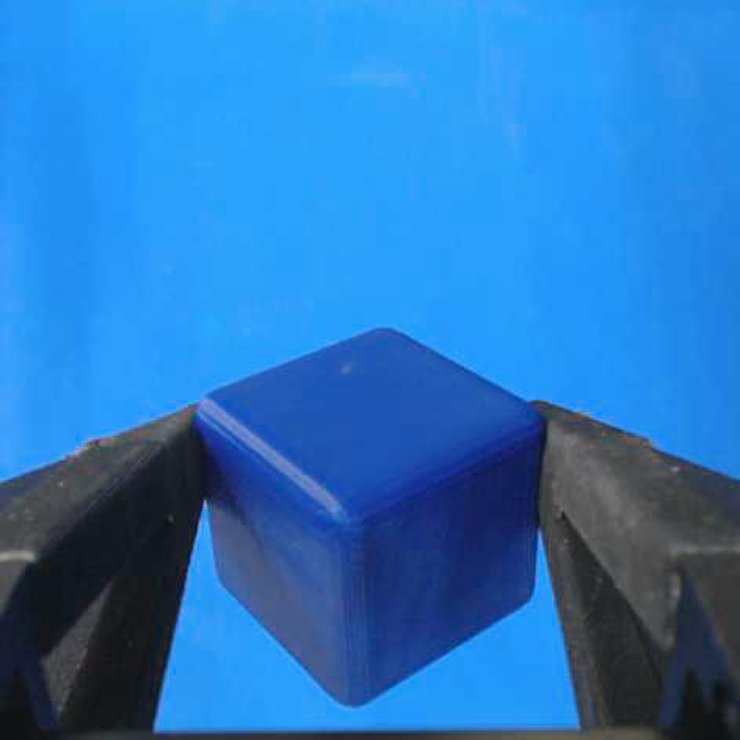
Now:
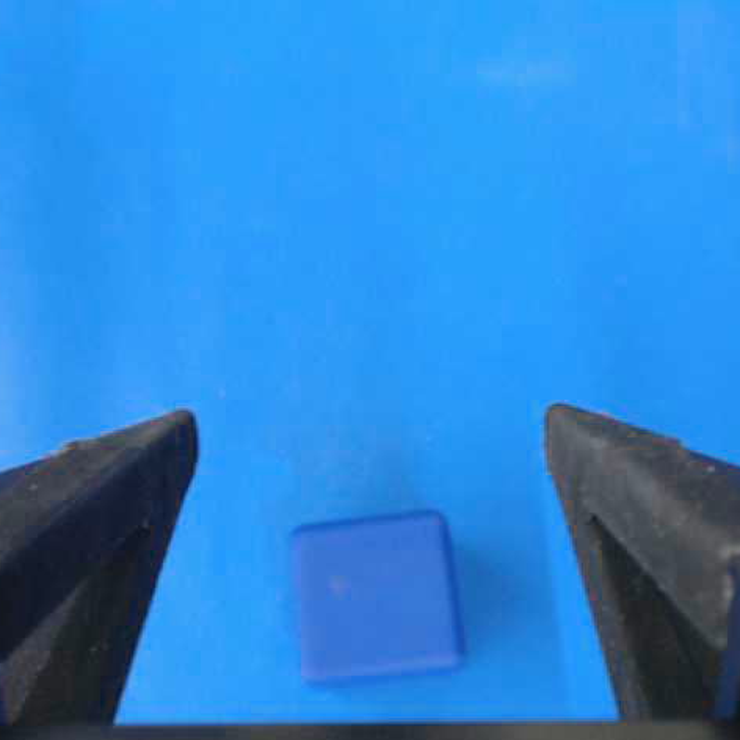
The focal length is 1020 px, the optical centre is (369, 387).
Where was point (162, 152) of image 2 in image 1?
[124, 99]
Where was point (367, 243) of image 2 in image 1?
[269, 169]
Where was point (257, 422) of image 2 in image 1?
[191, 282]
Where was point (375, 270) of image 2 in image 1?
[274, 187]
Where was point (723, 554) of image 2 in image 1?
on the gripper
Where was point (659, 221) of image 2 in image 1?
[466, 167]
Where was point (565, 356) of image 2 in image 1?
[402, 249]
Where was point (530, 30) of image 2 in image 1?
[384, 36]
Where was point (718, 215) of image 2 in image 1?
[505, 165]
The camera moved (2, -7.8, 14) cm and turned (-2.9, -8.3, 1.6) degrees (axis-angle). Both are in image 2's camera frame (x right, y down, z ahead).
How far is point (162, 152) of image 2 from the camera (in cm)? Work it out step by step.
Same point in image 1: (124, 99)
Lens distortion: small
With the camera's turn undone = (124, 99) rotated by (2.9, 8.3, -1.6) degrees = (265, 55)
Disparity in x = 265 - 162 = 103 px
Pixels from centre = 265 - 369 = -104 px
Depth = (focal length * move right - pixels from centre * move ahead) / disparity = (1020 * 2 - (-104) * 14) / 103 = (2040 - (-1456)) / 103 = 3496 / 103 = 33.9 cm
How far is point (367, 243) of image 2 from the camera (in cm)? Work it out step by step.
Same point in image 1: (269, 169)
Lens distortion: small
With the camera's turn undone = (269, 169) rotated by (2.9, 8.3, -1.6) degrees = (410, 116)
Disparity in y = 116 - 243 = -127 px
Pixels from centre = 116 - 387 = -271 px
Depth = (focal length * move down - pixels from centre * move ahead) / disparity = (1020 * (-7.8) - (-271) * 14) / (-127) = (-7956 - (-3794)) / (-127) = -4162 / (-127) = 32.8 cm
